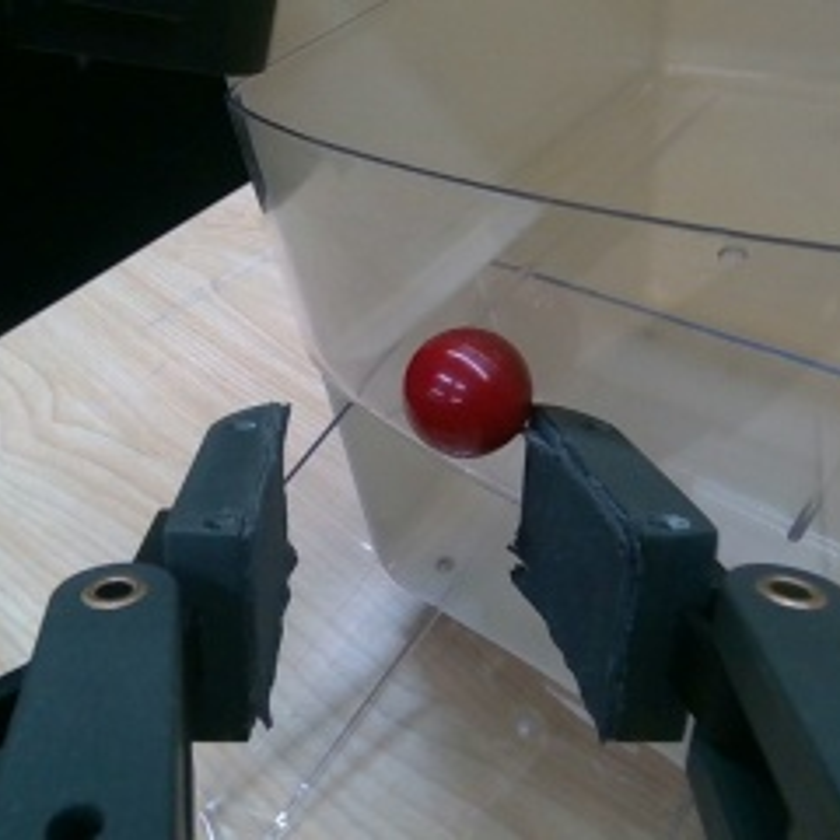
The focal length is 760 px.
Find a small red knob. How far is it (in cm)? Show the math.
Pixel: (470, 390)
Opposite edges: (467, 327), (467, 456)
Apparent size = 456 - 327 = 129 px
Real size ≈ 1.7 cm
Distance from the camera = focal length · real size / apparent size = 760 · 1.7 / 129 = 10.0 cm
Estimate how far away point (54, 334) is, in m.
0.396
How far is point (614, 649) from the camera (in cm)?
7.5
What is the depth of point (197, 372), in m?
0.347
